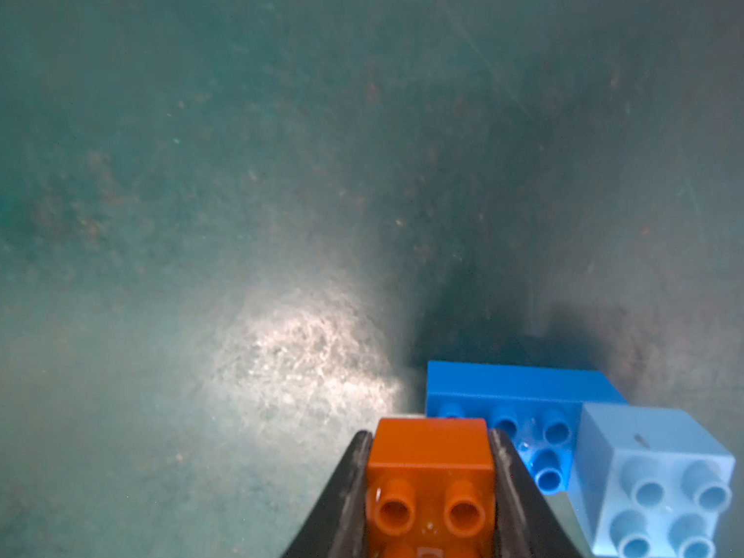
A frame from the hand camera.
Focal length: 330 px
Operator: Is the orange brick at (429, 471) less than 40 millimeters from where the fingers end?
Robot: Yes
